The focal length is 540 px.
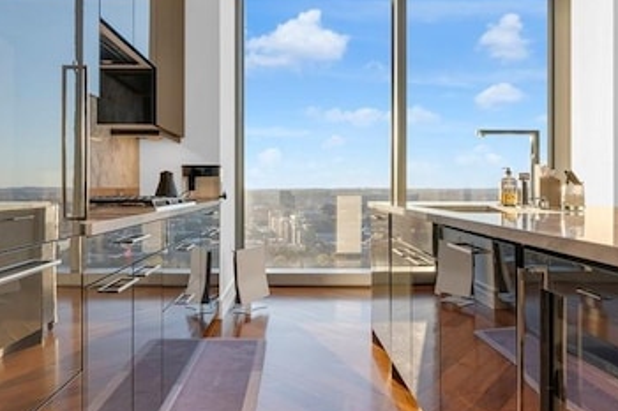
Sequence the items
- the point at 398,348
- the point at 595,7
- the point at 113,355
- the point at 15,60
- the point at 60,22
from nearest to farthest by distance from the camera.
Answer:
the point at 15,60 < the point at 60,22 < the point at 113,355 < the point at 398,348 < the point at 595,7

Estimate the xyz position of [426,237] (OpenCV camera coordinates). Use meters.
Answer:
(0.43, 0.11, 2.01)

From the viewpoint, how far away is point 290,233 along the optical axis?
530 centimetres

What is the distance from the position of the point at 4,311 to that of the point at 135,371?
0.79 meters

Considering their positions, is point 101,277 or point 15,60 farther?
point 101,277

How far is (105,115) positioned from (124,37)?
757 mm

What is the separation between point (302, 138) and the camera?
5257 mm

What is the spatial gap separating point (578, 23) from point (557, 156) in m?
1.26

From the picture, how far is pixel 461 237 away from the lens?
162 cm

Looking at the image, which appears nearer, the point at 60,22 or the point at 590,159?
the point at 60,22

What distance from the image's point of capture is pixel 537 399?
3.73ft

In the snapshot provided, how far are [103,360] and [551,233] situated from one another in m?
1.18

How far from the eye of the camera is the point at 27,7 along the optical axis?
44.7 inches

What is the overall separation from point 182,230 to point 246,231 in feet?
8.49

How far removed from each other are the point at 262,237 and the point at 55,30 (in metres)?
4.07

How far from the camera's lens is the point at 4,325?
106cm

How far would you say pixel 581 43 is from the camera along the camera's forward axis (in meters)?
4.72

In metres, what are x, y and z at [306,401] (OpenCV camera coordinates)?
(-0.01, 0.88, 2.48)

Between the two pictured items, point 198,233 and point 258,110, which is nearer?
point 198,233

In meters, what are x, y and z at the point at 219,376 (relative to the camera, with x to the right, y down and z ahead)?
(-0.45, 0.87, 2.79)

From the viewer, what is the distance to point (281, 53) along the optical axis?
5.22 m

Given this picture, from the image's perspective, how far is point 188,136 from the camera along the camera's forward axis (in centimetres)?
412

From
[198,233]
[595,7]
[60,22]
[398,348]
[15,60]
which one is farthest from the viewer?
[595,7]
